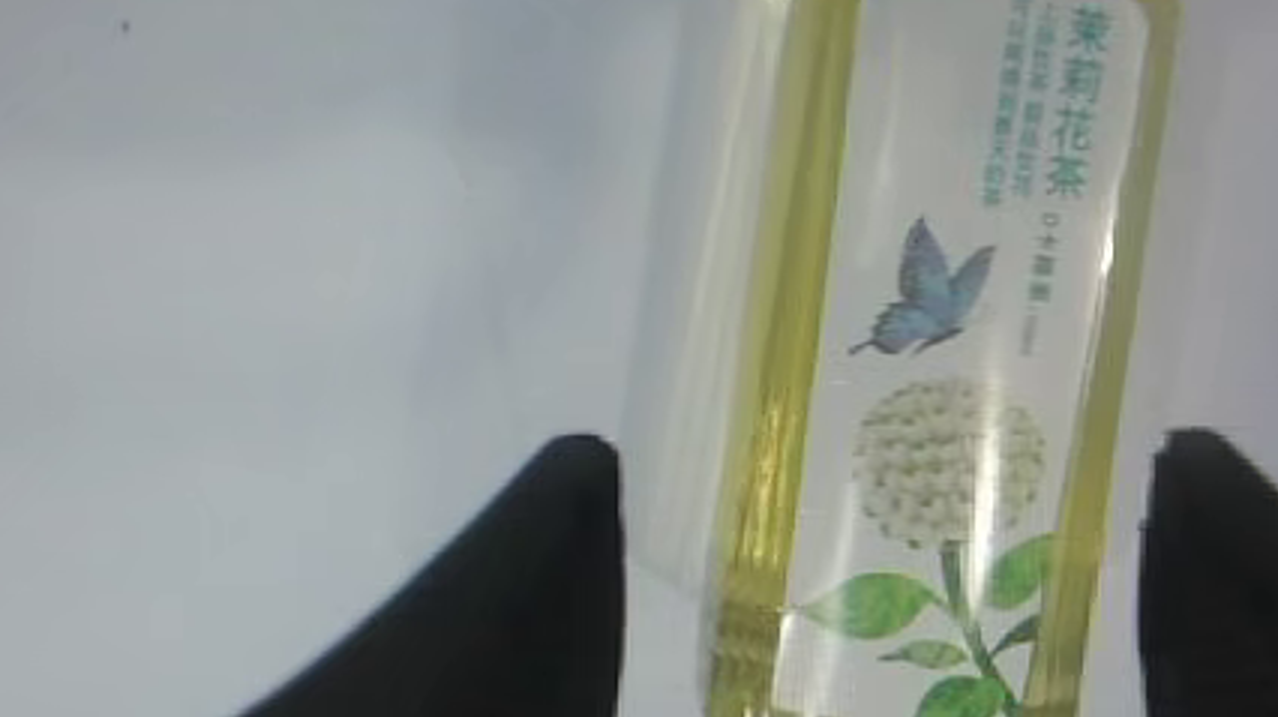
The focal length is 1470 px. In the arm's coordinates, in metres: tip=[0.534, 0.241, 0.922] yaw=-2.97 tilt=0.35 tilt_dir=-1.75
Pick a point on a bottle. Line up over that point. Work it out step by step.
Bottle: at (979, 52)
Where the gripper would land: (793, 331)
Gap right in the image ≈ 0.026 m
Gap up in the image ≈ 0.041 m
Image right, in the arm's axes = (cos(yaw), sin(yaw)) = (cos(-2.97), sin(-2.97)) = (-0.985, -0.171)
Image up, in the arm's axes = (-sin(yaw), cos(yaw)) = (0.171, -0.985)
Move = gap right × image right + gap up × image up = 0.026 × (-0.985, -0.171) + 0.041 × (0.171, -0.985) = (-0.019, -0.045) m
Goal = tip + move = (0.534, 0.241) + (-0.019, -0.045) = (0.515, 0.196) m
Distance to move = √((-0.019)² + (-0.045)²) = 0.049 m
Already lined up (within 0.02 m)? 0.049 ≥ 0.02, so no
